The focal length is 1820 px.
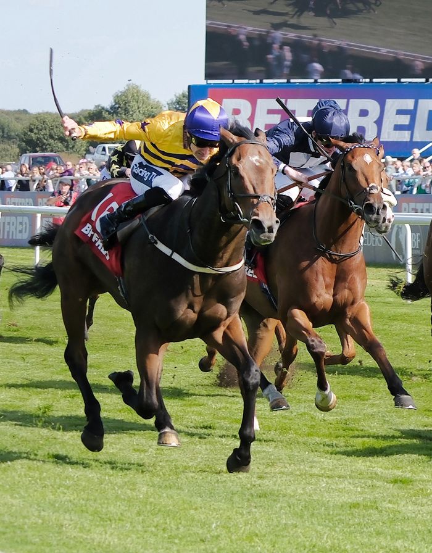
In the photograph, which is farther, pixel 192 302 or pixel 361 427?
pixel 361 427

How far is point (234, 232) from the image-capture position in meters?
9.19

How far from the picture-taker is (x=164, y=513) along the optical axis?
802cm

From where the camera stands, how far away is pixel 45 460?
10.1m

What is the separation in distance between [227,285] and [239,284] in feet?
0.46

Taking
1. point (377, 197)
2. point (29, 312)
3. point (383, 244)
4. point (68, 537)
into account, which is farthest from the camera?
point (383, 244)

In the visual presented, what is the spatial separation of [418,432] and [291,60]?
41.1 m

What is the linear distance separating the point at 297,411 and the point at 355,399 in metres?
1.14

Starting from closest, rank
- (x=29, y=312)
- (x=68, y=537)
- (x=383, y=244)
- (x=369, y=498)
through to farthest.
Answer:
1. (x=68, y=537)
2. (x=369, y=498)
3. (x=29, y=312)
4. (x=383, y=244)

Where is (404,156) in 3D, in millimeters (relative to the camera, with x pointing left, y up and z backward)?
(-5148, 3277, -49594)

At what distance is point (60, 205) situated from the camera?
3353cm

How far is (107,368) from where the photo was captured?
16.6 metres

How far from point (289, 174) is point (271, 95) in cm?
4140

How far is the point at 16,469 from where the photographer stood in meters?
9.52

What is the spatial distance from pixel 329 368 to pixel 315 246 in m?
5.22

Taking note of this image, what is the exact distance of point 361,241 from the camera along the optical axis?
1255 cm

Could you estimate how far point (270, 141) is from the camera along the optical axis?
41.6 feet

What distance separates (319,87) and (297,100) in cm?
72

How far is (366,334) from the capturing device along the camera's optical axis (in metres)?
11.7

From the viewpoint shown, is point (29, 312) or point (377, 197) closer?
point (377, 197)

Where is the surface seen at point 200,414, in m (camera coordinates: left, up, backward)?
(0.11, -1.00, -13.14)

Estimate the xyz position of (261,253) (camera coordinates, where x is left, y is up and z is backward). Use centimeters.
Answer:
(-34, 17, -1330)

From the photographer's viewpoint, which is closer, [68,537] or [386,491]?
[68,537]
